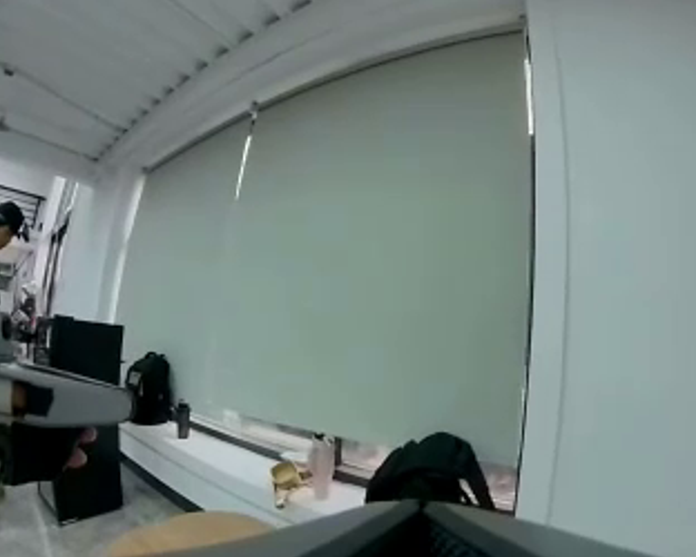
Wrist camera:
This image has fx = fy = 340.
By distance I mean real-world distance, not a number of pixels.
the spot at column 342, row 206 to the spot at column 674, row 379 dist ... 4.8ft
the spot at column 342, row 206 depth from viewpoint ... 5.3ft
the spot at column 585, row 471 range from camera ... 2.1ft
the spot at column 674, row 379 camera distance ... 1.9ft
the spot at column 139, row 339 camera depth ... 8.7ft
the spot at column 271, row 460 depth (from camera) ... 5.4ft
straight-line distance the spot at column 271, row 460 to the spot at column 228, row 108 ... 7.6ft
